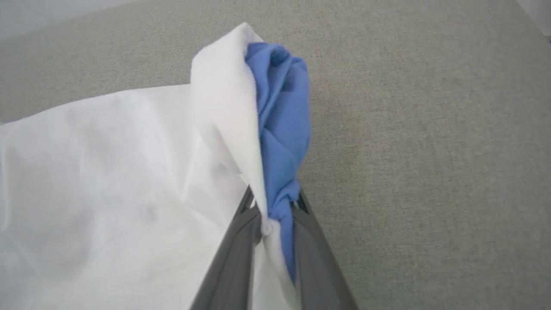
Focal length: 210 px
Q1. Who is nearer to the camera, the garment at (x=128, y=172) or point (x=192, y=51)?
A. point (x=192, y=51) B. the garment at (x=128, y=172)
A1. B.

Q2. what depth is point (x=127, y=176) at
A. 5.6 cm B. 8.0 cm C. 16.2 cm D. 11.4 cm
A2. C.

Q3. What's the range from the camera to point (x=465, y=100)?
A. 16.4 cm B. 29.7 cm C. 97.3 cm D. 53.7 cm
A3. A.

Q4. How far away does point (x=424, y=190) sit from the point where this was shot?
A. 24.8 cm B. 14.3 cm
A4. B.

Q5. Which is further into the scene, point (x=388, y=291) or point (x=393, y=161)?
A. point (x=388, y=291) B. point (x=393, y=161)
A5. B.

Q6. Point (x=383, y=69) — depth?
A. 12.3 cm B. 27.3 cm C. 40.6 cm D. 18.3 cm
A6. D.

